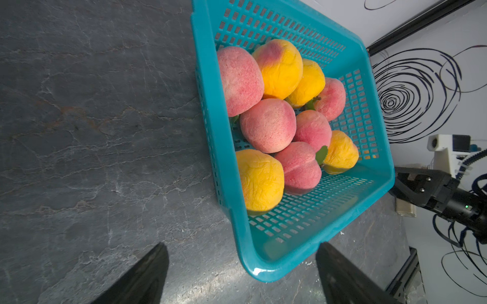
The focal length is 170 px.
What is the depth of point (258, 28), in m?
0.22
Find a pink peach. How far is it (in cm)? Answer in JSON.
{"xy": [267, 122], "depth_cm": 21.1}
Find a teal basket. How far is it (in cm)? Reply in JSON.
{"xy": [278, 238], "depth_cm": 16.2}
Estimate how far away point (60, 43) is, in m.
0.16
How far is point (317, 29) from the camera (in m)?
0.25
